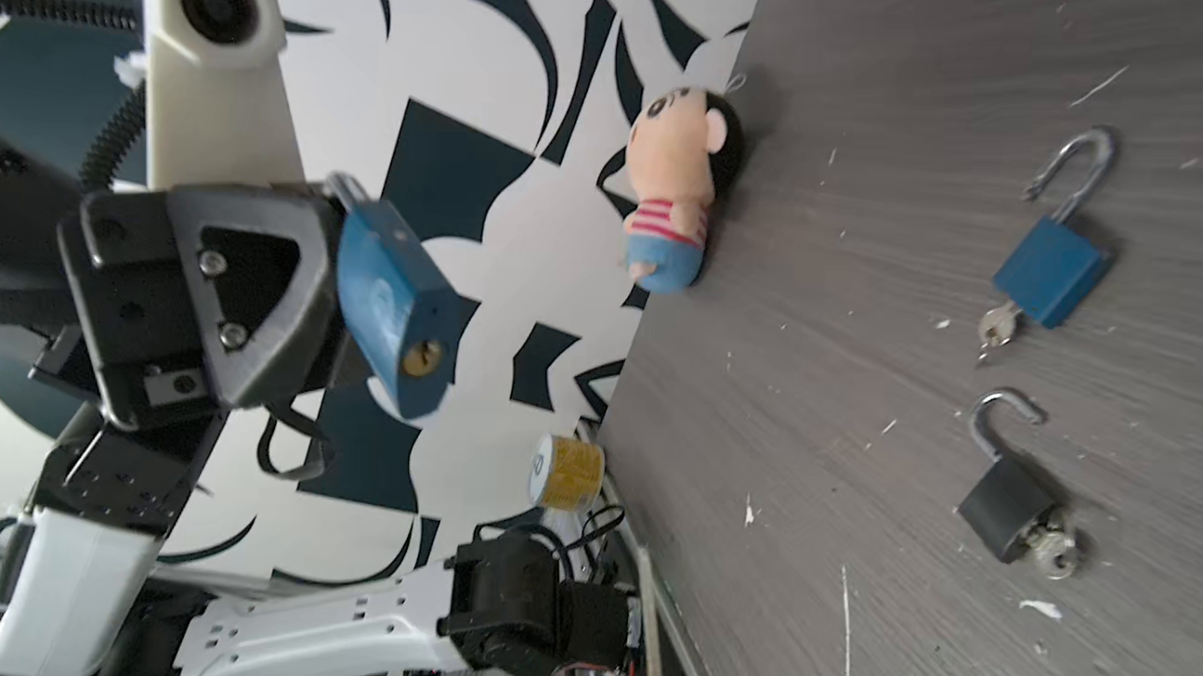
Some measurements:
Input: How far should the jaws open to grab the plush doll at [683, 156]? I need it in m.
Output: about 0.084 m
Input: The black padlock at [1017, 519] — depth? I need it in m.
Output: about 0.249 m
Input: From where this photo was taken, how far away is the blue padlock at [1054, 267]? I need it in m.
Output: about 0.262 m
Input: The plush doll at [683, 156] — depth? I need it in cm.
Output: about 53.9 cm
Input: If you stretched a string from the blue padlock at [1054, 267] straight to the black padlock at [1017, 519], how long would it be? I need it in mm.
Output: about 100 mm
